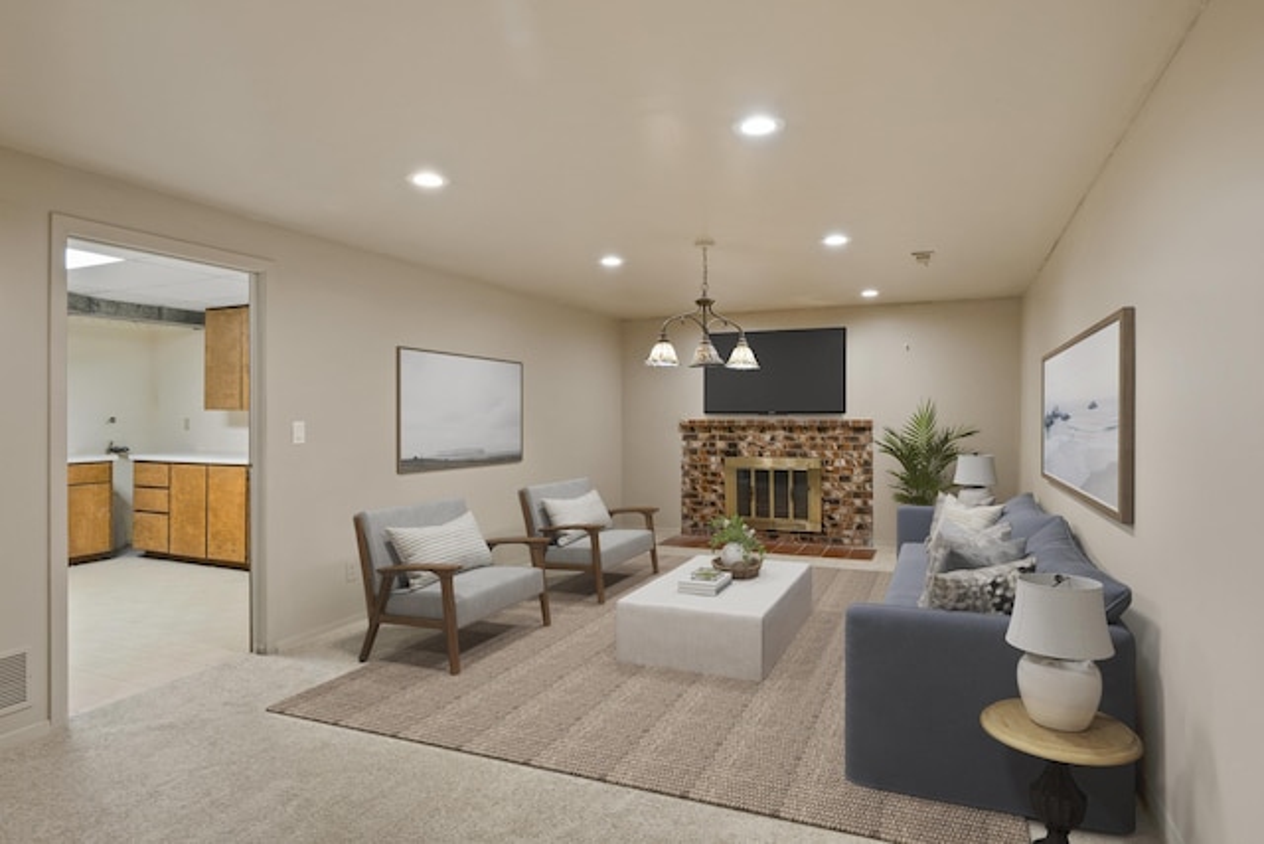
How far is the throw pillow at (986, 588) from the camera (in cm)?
267.4
